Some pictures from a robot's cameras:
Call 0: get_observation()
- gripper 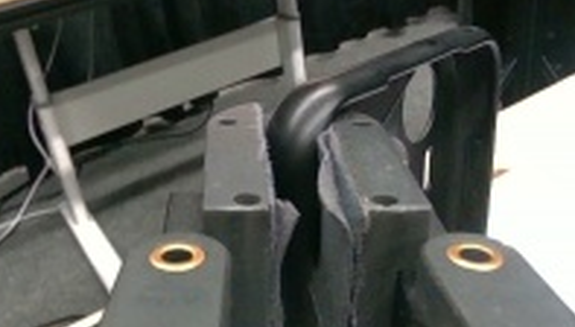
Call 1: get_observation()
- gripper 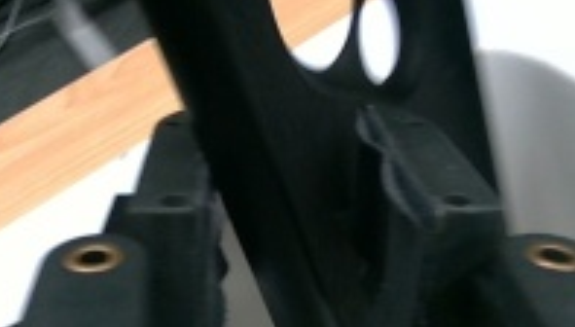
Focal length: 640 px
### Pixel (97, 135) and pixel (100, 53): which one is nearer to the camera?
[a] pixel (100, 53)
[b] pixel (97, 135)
b

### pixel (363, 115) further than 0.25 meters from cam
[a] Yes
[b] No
b

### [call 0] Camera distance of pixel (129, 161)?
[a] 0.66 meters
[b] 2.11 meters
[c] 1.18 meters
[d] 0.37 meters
b

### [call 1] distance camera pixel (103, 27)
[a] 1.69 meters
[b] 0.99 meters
a

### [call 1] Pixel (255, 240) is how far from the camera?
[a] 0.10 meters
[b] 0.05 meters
a

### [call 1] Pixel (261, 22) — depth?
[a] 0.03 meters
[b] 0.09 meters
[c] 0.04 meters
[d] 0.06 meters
b

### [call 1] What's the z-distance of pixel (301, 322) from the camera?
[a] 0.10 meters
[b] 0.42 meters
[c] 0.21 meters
a

